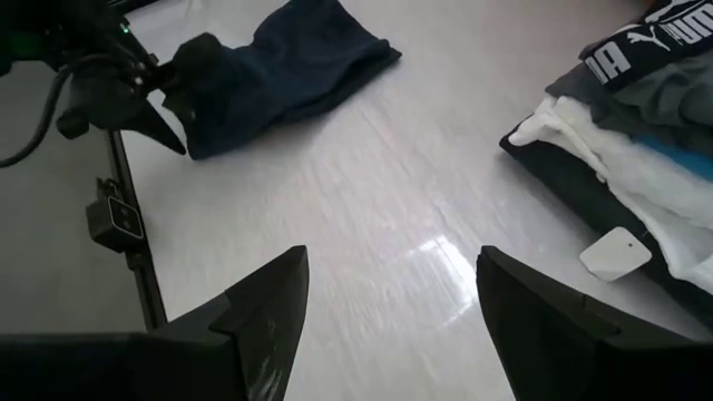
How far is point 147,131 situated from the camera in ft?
1.296

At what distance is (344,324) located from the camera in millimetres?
336

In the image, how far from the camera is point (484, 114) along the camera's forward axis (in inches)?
17.49

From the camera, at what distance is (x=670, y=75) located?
24.9cm

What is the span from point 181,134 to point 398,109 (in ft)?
0.953

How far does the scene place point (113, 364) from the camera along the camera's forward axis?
3.4cm

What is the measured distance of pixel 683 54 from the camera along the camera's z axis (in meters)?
0.249

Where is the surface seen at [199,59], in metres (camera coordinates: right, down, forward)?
(-0.166, -0.147, 0.369)

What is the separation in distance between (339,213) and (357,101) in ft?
0.550

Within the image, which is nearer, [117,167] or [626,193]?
[626,193]

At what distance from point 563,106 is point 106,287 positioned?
50.1 cm

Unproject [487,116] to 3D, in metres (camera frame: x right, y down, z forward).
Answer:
(0.157, -0.106, 0.443)

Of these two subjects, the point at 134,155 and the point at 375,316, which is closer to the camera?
the point at 375,316

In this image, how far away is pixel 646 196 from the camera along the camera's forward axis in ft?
0.936

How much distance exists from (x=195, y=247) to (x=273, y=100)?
20.0 centimetres

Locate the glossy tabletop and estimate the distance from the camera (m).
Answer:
(429,258), 0.359 m

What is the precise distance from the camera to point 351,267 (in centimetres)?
36.5

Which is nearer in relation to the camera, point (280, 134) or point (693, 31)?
point (693, 31)
